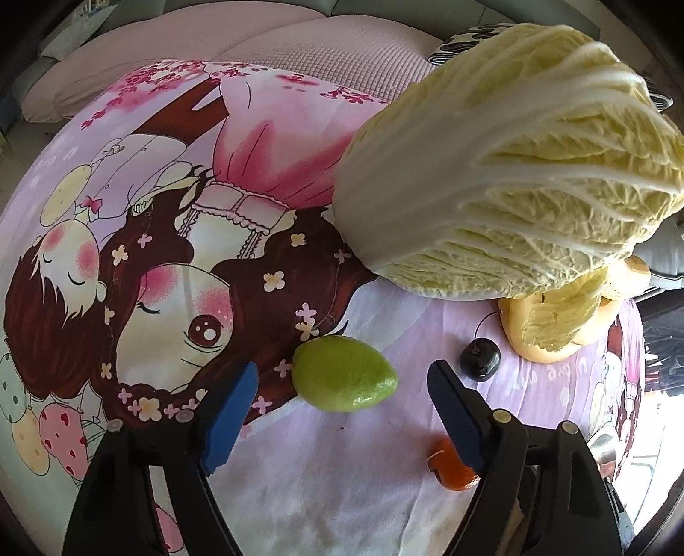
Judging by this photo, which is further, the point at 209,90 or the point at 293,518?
the point at 209,90

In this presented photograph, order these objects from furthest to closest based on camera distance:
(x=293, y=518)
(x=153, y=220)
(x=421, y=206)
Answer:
1. (x=153, y=220)
2. (x=293, y=518)
3. (x=421, y=206)

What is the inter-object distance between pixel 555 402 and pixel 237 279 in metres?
0.284

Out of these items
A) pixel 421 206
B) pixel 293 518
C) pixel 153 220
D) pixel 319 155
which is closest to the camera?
pixel 421 206

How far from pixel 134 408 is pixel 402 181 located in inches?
7.44

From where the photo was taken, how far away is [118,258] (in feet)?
0.429

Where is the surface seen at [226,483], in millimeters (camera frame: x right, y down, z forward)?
(-67, 110, 114)

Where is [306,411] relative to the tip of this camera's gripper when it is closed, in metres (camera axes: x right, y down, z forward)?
(-0.019, 0.032, 0.007)

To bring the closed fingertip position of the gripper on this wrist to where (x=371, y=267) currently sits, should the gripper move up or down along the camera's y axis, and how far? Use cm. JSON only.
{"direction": "up", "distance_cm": 5.0}

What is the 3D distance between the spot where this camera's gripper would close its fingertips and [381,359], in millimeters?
21

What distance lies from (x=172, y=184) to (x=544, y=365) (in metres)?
0.341

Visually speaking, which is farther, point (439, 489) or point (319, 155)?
point (319, 155)

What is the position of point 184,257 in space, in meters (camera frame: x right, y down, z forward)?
(-0.099, -0.023, 0.144)

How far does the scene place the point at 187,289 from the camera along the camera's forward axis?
0.462ft

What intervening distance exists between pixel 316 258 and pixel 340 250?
1.7 centimetres

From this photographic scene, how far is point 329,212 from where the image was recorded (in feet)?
0.582

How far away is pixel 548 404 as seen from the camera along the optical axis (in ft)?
0.549

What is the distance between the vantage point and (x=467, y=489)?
0.136 metres

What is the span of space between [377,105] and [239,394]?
292mm

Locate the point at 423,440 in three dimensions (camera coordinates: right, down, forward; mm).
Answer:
(52, 93, 143)

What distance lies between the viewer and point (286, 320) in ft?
0.490

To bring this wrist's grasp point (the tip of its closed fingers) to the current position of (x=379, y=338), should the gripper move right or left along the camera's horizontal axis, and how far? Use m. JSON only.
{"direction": "right", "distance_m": 0.024}

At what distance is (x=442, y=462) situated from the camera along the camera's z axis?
0.420 feet

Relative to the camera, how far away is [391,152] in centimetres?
9.0

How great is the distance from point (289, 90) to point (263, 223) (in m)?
0.178

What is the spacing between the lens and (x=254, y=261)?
155 mm

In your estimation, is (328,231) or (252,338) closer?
(252,338)
